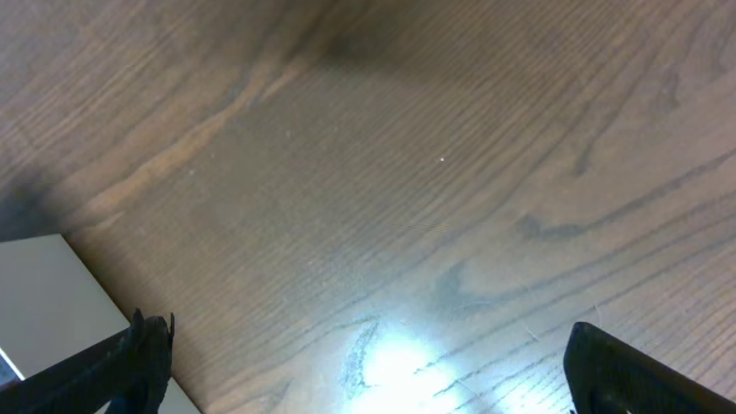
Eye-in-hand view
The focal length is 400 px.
(1) So how far away from us is the spot at pixel <677, 47> in this picture, in mm? Roughly is fine.
Solution: 267
(2) Is the spot at pixel <39, 311> at less than 190mm from the camera? Return a boolean.
Solution: False
(3) Distance of the spot at pixel <440, 235> from camera < 600mm? Return a boolean.
Solution: True
(4) Checking: how far is the spot at pixel <575, 149> from the spot at pixel <657, 140>, in mm? Roughly is fine.
Solution: 55
